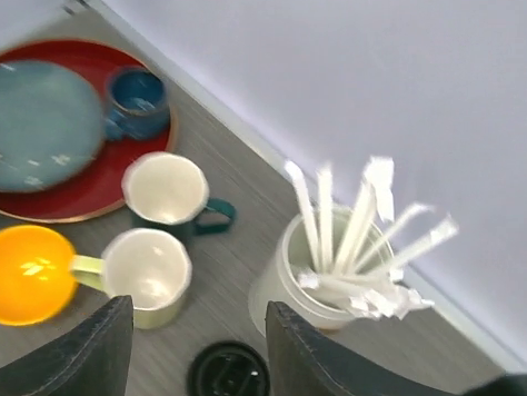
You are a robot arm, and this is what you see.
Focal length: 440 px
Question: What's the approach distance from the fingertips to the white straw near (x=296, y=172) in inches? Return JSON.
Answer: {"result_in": 8.1}

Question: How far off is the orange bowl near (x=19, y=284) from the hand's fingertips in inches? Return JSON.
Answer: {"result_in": 15.4}

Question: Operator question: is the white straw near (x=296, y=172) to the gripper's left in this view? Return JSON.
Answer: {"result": false}

